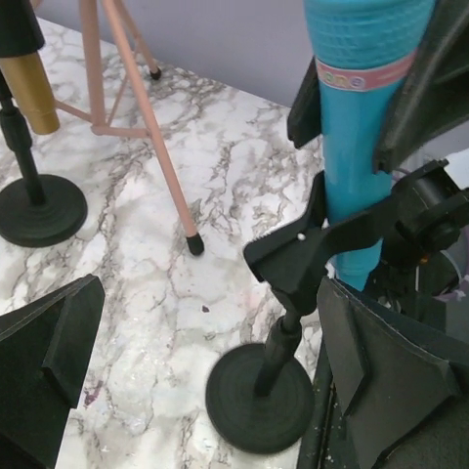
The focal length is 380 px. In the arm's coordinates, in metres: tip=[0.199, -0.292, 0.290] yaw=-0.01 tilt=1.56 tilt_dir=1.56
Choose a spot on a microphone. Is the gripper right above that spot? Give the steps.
Microphone: at (365, 41)
Going straight down, the gripper lands at: (174, 439)
Offset right in the picture ≈ 0.040 m
Offset up in the picture ≈ 0.051 m
Picture right, in the arm's axes = (cos(yaw), sin(yaw)) = (cos(-0.01), sin(-0.01)) = (1.000, -0.010)
Picture up, in the arm's axes = (-sin(yaw), cos(yaw)) = (0.010, 1.000)
Move = offset right × picture right + offset up × picture up = 0.040 × (1.000, -0.010) + 0.051 × (0.010, 1.000) = (0.041, 0.051) m
New position = tip + move = (0.199, -0.292) + (0.041, 0.051) = (0.240, -0.241) m
Length of the move = √(0.041² + 0.051²) = 0.065 m
Lined up (within 0.02 m)? 0.065 ≥ 0.02, so no
